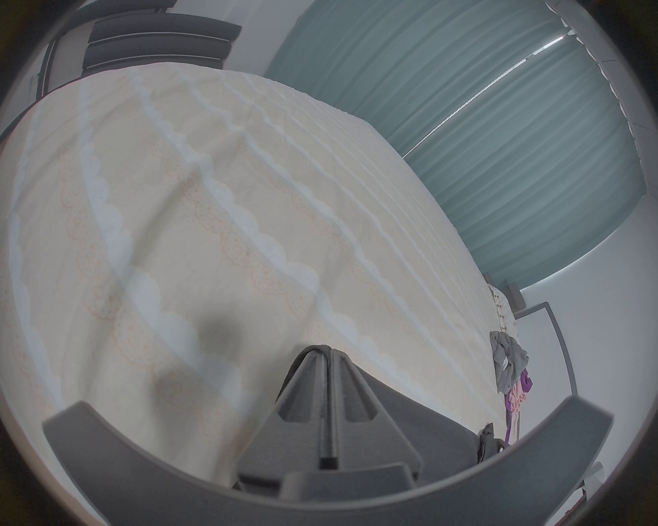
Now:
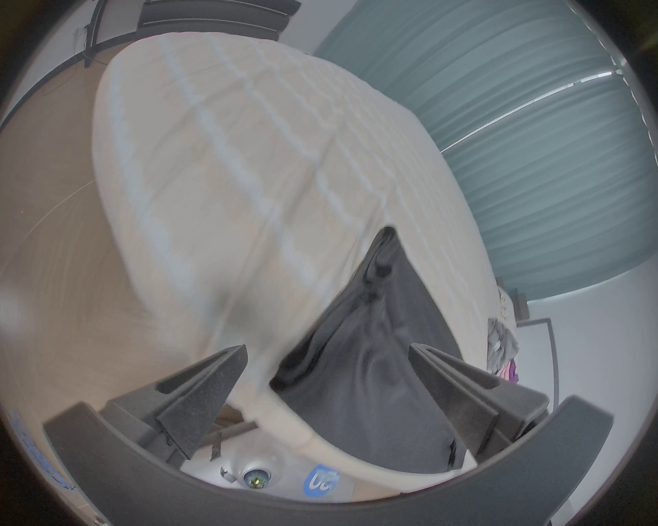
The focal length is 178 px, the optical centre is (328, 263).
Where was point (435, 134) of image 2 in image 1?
[395, 138]
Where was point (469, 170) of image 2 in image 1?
[438, 169]
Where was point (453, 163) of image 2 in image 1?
[420, 165]
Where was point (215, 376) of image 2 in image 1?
on the gripper
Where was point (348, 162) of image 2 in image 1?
[226, 219]
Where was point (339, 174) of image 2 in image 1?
[194, 262]
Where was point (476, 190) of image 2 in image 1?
[448, 189]
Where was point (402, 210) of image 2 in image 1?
[357, 270]
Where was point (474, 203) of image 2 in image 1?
[448, 203]
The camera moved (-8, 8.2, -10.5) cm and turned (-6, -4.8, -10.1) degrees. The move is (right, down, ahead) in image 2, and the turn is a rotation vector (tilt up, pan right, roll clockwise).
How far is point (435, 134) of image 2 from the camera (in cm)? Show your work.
In image 1: (395, 138)
Lens distortion: too large to triangulate
Depth ~ 108.9 cm
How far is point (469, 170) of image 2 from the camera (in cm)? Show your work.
In image 1: (438, 169)
Lens distortion: too large to triangulate
Depth ~ 107.9 cm
